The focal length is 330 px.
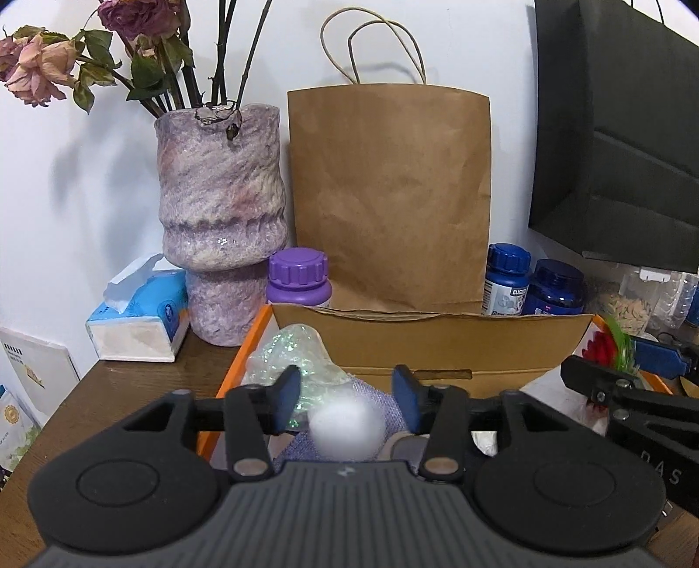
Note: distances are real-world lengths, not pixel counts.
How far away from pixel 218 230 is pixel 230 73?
0.209m

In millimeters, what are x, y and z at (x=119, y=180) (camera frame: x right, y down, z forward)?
(-328, -159, 365)

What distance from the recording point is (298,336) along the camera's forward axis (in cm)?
20.0

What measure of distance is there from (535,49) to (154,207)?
54.1cm

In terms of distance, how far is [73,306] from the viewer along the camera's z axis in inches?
18.27

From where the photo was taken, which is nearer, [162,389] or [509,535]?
[509,535]

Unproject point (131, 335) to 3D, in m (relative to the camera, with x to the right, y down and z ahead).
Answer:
(-0.219, 0.045, 0.276)

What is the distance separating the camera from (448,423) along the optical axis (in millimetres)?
78

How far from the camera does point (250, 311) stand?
1.051 feet

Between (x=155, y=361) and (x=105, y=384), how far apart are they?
63 mm

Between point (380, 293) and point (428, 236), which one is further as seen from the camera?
point (380, 293)

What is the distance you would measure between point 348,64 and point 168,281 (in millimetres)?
321

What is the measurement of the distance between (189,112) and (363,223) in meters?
0.190

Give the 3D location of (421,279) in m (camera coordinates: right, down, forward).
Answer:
(0.073, -0.012, 0.316)

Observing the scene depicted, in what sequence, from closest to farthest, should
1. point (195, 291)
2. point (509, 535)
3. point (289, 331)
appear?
1. point (509, 535)
2. point (289, 331)
3. point (195, 291)

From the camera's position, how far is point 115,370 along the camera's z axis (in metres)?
0.276

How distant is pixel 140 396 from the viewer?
25.1 cm

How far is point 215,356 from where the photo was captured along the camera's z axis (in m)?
0.315

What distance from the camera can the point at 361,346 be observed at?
286 mm

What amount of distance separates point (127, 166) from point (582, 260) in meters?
0.630

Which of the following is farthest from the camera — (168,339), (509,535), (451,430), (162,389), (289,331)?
(168,339)

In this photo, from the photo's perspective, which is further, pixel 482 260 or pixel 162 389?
pixel 482 260

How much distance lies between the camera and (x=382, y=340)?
0.929ft
